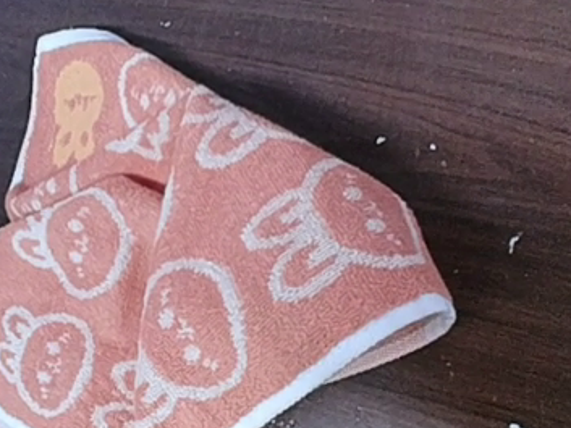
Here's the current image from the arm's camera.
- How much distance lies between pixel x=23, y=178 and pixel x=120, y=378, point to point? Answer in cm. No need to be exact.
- around 13 cm
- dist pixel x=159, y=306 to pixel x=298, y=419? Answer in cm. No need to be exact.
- around 7 cm
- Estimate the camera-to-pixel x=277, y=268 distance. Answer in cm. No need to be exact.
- around 17 cm
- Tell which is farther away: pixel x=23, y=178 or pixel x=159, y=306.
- pixel x=23, y=178
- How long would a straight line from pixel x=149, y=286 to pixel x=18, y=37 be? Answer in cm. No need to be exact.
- around 22 cm
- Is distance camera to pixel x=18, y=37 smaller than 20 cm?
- no
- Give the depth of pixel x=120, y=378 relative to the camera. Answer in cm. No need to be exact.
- around 21 cm
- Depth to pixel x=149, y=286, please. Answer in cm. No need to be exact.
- around 19 cm
